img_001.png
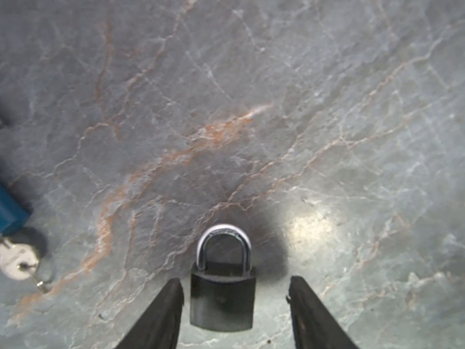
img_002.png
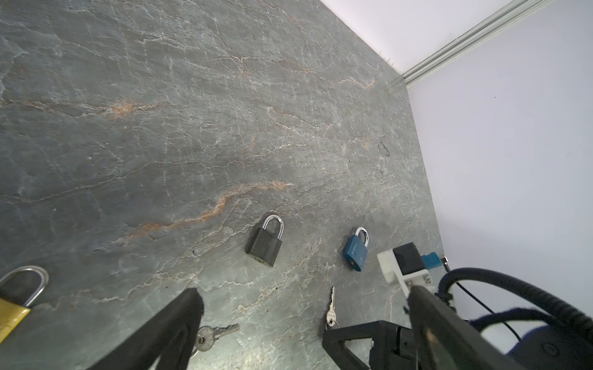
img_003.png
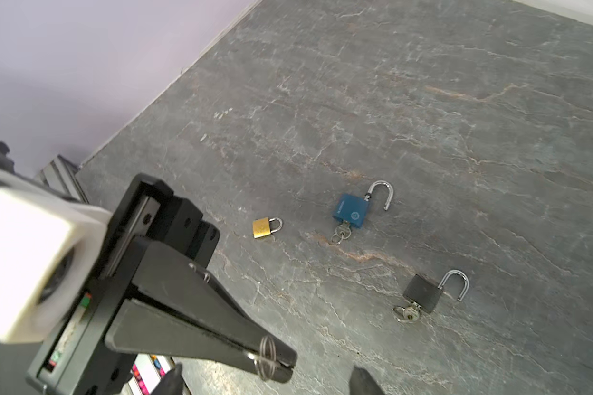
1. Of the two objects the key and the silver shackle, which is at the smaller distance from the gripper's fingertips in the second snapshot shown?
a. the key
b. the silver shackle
b. the silver shackle
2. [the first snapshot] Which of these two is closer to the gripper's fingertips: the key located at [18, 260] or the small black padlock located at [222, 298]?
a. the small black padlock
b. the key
a. the small black padlock
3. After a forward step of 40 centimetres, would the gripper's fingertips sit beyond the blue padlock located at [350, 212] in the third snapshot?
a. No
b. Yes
b. Yes
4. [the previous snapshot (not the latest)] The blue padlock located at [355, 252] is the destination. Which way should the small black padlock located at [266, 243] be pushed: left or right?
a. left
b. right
b. right
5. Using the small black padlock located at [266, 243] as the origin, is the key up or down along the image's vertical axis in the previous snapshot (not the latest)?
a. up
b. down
b. down
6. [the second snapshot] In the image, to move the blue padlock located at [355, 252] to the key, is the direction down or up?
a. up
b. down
b. down
